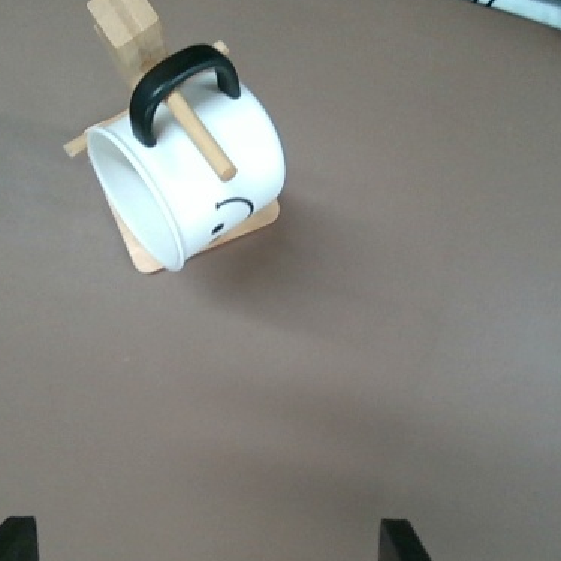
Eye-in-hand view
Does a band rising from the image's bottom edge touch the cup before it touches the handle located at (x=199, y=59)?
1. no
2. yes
2. yes
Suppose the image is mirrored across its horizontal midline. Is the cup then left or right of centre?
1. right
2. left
2. left
